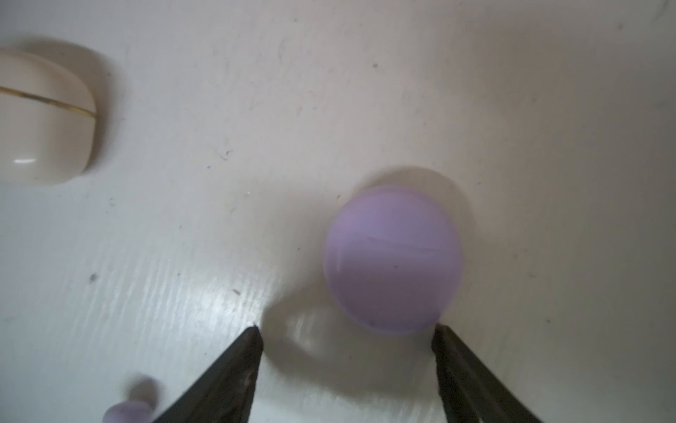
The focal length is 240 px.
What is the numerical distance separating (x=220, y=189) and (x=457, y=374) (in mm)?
106

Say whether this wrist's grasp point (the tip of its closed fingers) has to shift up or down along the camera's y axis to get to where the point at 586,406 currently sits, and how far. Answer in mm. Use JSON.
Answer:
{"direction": "down", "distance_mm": 28}

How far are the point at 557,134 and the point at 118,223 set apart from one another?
0.182 meters

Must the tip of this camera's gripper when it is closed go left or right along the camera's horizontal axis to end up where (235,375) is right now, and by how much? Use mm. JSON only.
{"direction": "left", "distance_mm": 34}

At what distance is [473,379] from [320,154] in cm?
8.6

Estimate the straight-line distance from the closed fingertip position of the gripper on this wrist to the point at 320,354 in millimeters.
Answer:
15

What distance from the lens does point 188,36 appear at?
0.095 meters

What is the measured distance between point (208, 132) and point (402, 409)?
13.4 cm

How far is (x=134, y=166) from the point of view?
0.318 ft

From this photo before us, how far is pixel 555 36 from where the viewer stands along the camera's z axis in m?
0.095

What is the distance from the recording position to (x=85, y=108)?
0.087 m

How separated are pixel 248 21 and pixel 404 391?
0.156m

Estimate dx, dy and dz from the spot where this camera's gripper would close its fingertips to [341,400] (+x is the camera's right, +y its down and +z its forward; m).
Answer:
(-0.001, 0.028, 0.007)

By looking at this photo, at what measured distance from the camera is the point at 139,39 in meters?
0.096

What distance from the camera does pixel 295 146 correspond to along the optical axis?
96mm

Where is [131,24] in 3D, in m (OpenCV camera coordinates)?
(-0.087, -0.068, 0.096)

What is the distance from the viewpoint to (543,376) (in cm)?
9.8

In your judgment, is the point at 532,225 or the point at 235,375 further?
the point at 532,225

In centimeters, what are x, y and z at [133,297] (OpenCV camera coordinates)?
(-8.9, 3.6, 9.9)

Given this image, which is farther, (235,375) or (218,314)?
(218,314)

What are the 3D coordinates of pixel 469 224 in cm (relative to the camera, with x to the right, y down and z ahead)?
(5.0, 0.8, 9.7)

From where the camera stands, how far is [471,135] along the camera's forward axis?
0.315 ft

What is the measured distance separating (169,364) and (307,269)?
70mm

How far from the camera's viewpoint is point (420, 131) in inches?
3.79
